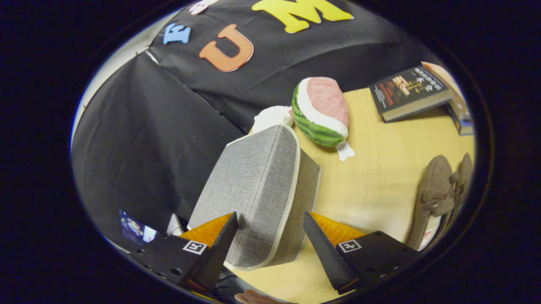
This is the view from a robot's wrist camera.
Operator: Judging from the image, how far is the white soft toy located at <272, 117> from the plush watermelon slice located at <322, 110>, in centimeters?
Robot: 21.4
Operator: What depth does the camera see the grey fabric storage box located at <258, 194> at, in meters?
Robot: 0.147
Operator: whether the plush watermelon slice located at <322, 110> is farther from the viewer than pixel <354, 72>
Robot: nope
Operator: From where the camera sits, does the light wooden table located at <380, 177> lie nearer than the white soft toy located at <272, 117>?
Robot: yep
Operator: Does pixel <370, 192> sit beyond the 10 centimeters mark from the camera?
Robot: yep
